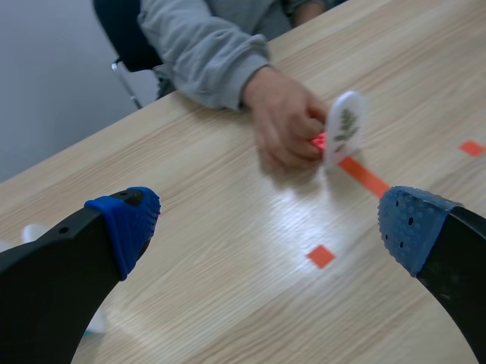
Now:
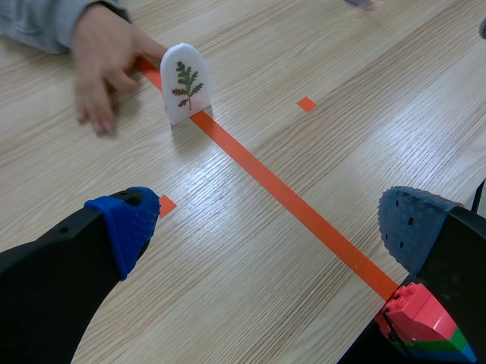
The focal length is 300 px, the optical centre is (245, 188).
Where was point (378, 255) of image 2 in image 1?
out of view
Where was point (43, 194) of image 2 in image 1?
[207, 236]
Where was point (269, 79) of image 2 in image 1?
[422, 122]
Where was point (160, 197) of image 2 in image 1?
[317, 246]
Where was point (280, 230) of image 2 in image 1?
hidden
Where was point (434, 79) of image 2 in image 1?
out of view
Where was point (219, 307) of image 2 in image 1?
out of view
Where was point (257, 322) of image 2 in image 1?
out of view
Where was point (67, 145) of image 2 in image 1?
[225, 190]
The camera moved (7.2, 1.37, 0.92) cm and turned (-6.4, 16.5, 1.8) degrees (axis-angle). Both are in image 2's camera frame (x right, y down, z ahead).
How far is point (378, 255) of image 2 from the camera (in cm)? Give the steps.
Match in image 1: out of view, so can't triangulate
Depth ≈ 28.3 cm
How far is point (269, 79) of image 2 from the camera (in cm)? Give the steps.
Match in image 1: (422, 122)
Lens distortion: small
Without the rotation = (422, 122) rotated by (6.4, -16.5, -1.8) degrees = (321, 92)
Shift in x = 321 - 269 = 52 px
Pixels from centre = 321 - 245 = 76 px
Depth = (focal length × move right - pixels from centre × move ahead) / shift = (300 × 7.2 - 76 × 0.92) / 52 = (2160 - 69.92) / 52 = 2090.08 / 52 = 40.2 cm
